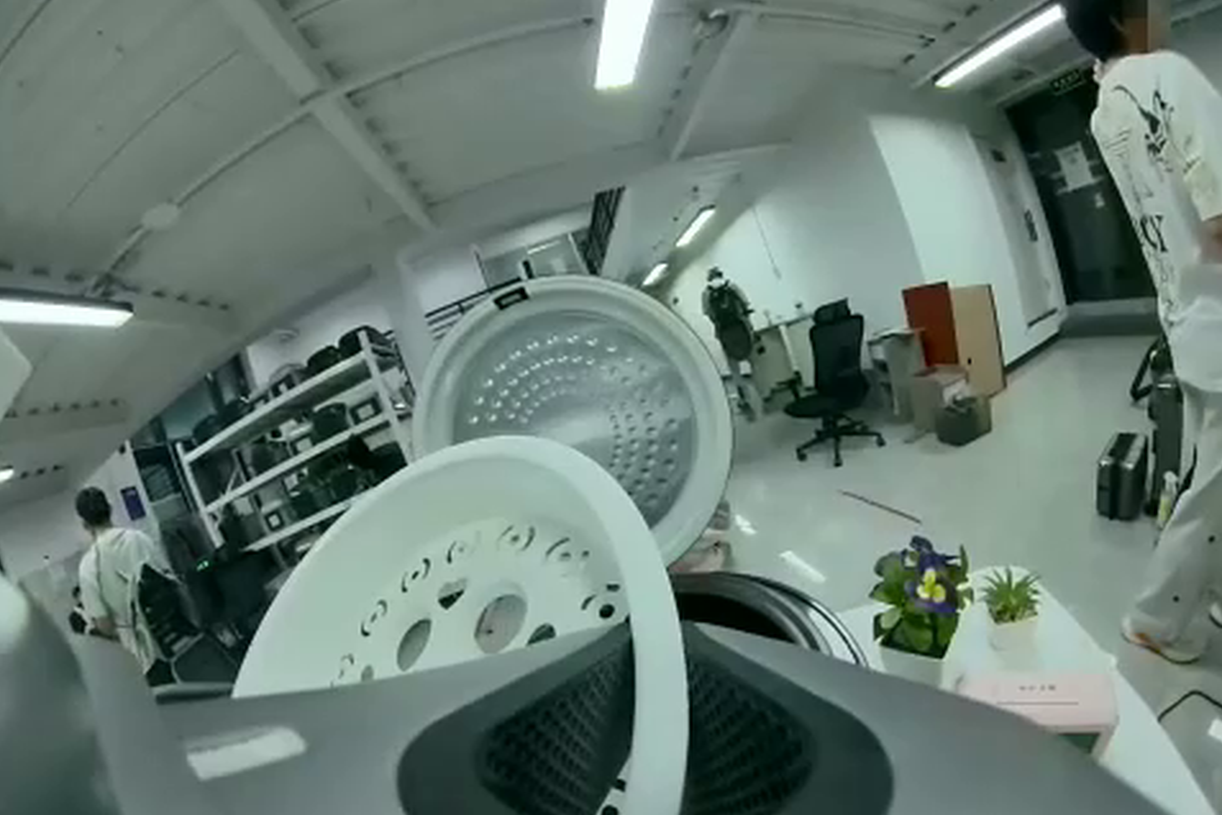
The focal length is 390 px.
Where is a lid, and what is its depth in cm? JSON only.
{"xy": [585, 365], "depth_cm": 31.3}
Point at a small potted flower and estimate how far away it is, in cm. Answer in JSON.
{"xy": [920, 588], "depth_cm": 28.1}
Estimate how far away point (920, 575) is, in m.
0.287
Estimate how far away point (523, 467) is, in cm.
15.1
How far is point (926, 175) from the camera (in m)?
2.360
